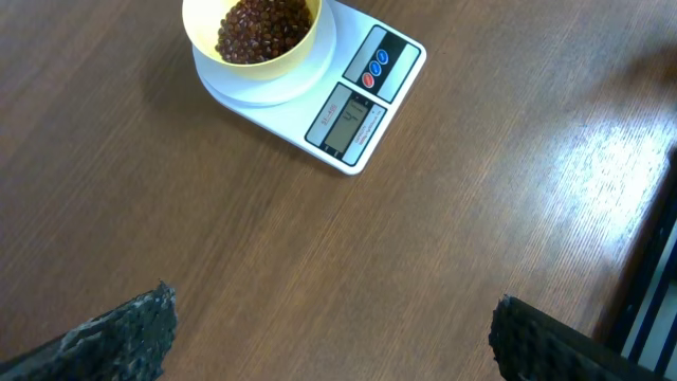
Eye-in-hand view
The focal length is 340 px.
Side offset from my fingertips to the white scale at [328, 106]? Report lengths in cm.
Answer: 1.0 left
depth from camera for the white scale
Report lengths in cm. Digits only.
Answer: 33.1
